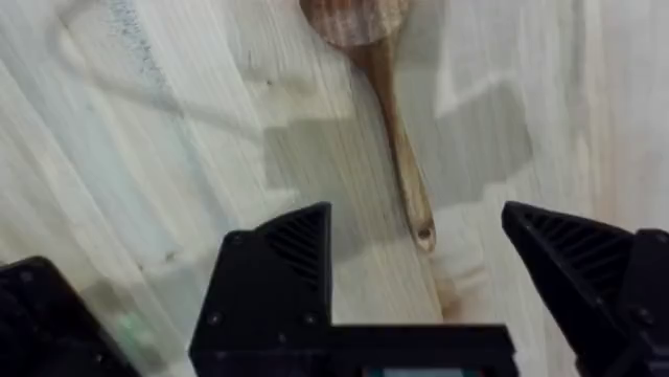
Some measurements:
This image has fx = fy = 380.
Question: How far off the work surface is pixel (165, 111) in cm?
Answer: It's 0.0 centimetres up.

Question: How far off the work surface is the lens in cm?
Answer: The camera is at 26.9 centimetres.

